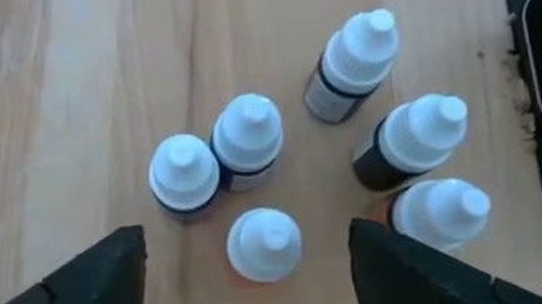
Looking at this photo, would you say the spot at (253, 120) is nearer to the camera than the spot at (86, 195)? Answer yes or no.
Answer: Yes
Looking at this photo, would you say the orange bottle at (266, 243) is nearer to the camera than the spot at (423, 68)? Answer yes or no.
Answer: Yes
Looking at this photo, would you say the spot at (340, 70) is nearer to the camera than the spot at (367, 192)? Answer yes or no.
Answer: Yes
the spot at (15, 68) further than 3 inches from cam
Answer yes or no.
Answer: Yes
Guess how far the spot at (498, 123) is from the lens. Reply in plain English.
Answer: The spot at (498, 123) appears at a camera distance of 6.7 inches.
